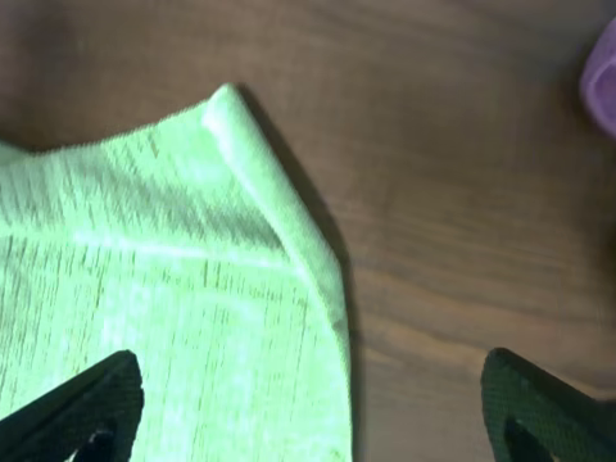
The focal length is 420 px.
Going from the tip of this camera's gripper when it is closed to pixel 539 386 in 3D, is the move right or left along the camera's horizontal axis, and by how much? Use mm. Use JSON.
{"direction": "right", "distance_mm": 41}

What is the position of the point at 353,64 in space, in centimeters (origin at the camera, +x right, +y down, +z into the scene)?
(2.9, -10.5, 26.3)

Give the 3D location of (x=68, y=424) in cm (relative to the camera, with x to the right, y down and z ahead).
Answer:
(-4.0, 3.3, 7.0)

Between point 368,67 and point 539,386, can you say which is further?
point 368,67

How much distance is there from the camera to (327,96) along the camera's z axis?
0.855 ft

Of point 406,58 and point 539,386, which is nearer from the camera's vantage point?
point 539,386

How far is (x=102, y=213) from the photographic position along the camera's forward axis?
0.251 m

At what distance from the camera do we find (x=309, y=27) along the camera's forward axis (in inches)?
10.39

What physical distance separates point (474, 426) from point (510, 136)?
0.586ft

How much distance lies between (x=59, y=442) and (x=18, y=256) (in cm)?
22.5

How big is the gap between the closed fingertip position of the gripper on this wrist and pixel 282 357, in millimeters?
158

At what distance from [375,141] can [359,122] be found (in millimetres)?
15

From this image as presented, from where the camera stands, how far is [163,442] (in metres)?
0.241

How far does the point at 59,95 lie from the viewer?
0.841 feet

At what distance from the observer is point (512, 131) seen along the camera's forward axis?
0.859 ft

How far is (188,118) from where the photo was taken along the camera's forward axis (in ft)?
0.843

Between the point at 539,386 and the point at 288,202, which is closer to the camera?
the point at 539,386

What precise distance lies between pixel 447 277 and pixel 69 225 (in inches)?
9.09

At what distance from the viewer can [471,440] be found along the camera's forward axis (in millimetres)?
246

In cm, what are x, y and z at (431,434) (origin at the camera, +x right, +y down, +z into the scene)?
(7.3, 12.0, 24.5)

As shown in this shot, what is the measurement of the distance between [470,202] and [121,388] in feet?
0.742

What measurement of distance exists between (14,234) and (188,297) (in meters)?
0.112

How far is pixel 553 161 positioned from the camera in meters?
0.261

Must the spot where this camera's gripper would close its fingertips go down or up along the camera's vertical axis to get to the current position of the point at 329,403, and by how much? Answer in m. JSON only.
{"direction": "down", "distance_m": 0.067}

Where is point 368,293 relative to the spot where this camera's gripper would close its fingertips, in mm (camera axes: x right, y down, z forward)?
(37, 3, 156)
